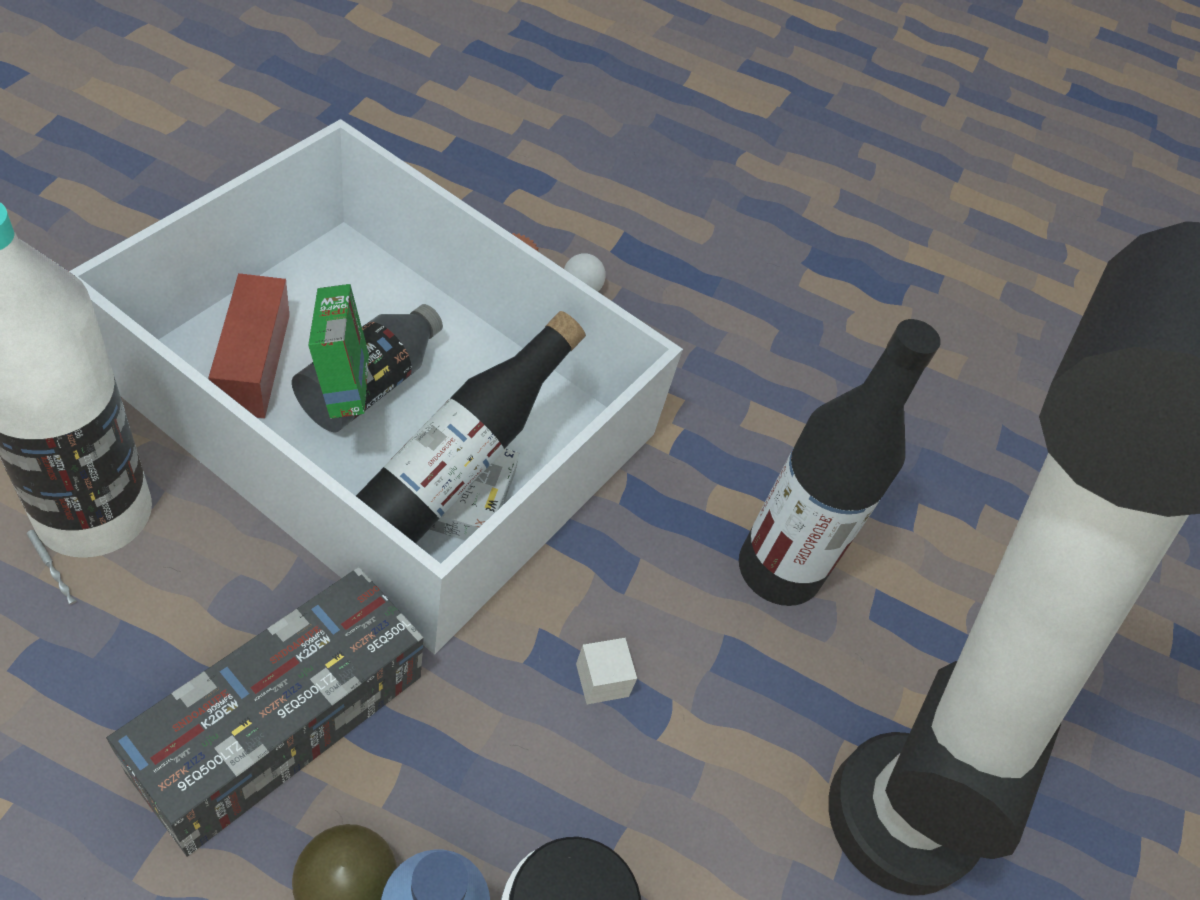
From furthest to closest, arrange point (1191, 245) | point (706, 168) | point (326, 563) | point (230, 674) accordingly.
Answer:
point (706, 168) > point (326, 563) > point (230, 674) > point (1191, 245)

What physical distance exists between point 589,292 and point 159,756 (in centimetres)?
49.3

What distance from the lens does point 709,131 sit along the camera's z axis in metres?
1.289

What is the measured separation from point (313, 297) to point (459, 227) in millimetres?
164

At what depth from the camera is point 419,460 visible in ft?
2.700

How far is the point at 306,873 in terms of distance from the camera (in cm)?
67.2

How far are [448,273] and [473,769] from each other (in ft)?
1.567

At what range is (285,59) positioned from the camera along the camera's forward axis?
4.058ft

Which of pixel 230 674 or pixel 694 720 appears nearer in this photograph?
pixel 230 674

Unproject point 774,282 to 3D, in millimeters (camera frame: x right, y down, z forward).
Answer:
(187, -180, 1150)

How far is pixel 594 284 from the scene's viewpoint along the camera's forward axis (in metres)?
1.064

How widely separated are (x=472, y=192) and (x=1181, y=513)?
2.828 ft

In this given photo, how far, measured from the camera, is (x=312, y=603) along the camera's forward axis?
2.513ft

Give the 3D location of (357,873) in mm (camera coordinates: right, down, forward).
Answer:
(-152, 265, 669)

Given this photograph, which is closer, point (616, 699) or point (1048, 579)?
point (1048, 579)

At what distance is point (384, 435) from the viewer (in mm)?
945

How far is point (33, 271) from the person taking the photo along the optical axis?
64.3cm

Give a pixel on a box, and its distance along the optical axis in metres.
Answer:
[268, 709], 0.716 metres
